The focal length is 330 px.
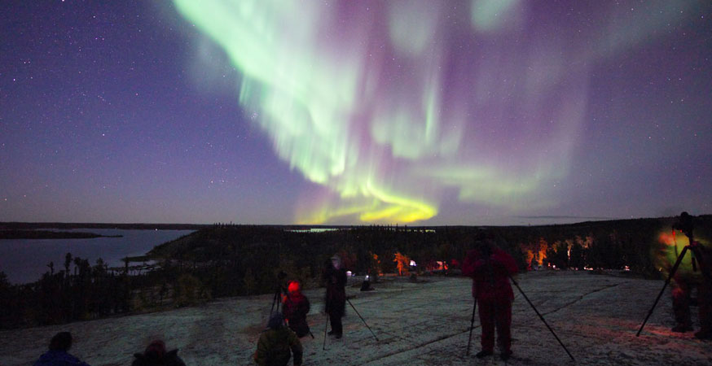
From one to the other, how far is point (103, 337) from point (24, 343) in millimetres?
2286

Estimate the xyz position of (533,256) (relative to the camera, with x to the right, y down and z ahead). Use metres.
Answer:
(25.75, 10.72, 47.62)

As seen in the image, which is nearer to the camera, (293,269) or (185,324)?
(185,324)

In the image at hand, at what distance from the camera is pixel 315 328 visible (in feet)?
31.7

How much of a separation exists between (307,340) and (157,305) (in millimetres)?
15008

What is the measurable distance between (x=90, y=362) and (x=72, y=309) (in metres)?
13.4

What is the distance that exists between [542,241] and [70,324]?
6111cm

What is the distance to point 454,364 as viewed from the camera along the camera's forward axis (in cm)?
577

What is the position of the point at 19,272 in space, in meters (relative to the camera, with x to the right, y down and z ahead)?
(-59.29, 15.74, 57.81)

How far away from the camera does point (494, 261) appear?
19.1 feet

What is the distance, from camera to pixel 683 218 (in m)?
6.68

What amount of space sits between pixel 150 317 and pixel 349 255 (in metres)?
31.5

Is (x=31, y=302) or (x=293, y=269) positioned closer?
(x=31, y=302)

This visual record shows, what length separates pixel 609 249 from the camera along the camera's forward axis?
36.2 meters

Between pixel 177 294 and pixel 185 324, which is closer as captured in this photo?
pixel 185 324

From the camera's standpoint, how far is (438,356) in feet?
20.7

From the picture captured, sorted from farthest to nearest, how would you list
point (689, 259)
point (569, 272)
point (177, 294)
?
point (569, 272) → point (177, 294) → point (689, 259)

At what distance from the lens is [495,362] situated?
226 inches

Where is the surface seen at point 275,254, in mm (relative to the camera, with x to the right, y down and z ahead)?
(-15314, 13760, 62531)

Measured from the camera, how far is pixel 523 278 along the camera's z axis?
69.8 ft

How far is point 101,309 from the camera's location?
61.8 feet

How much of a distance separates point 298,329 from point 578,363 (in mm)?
5869

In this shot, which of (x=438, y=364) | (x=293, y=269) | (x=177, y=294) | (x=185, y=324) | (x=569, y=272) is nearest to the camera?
(x=438, y=364)
